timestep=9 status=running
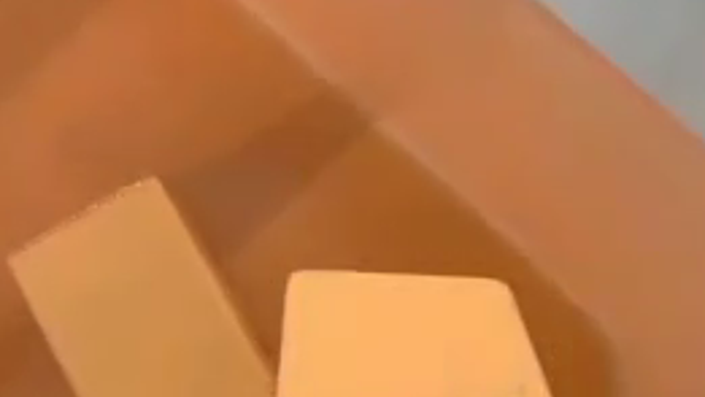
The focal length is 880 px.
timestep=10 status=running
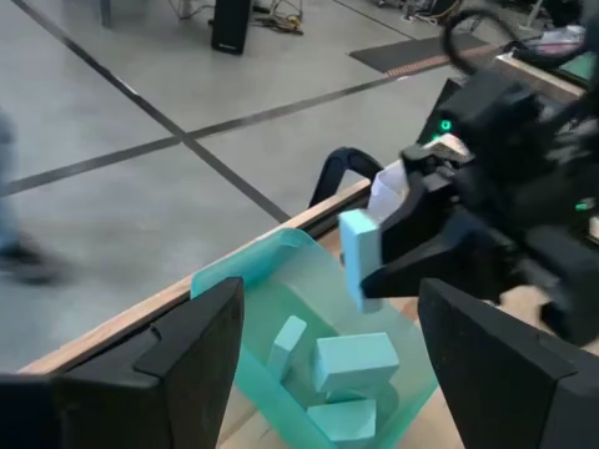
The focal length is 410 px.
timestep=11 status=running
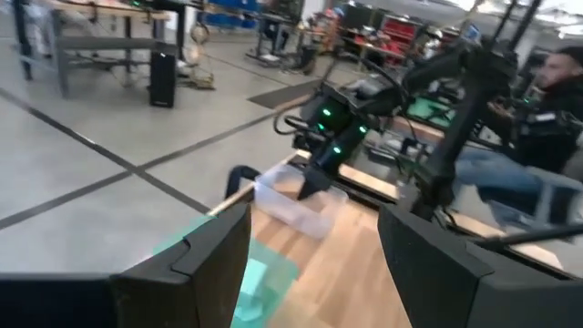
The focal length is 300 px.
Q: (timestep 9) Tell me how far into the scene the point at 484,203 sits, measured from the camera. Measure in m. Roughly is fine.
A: 0.18 m
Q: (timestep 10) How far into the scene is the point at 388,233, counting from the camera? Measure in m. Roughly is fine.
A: 0.27 m
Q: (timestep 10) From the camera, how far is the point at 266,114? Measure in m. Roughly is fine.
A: 2.45 m
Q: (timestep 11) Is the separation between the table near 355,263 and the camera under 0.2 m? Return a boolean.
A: false
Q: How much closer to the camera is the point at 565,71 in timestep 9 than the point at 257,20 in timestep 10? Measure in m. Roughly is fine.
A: 3.55 m
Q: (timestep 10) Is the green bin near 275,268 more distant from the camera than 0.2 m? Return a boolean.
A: true
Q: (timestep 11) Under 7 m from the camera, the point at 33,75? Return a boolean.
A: true
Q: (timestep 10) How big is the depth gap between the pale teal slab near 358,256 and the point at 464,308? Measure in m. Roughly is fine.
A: 0.16 m
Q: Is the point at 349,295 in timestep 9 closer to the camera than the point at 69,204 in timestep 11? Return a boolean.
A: true
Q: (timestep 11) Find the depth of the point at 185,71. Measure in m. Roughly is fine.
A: 4.21 m
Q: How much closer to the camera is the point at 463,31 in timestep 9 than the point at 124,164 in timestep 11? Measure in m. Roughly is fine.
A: 1.91 m
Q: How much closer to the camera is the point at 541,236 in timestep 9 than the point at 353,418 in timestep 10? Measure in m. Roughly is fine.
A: 0.12 m
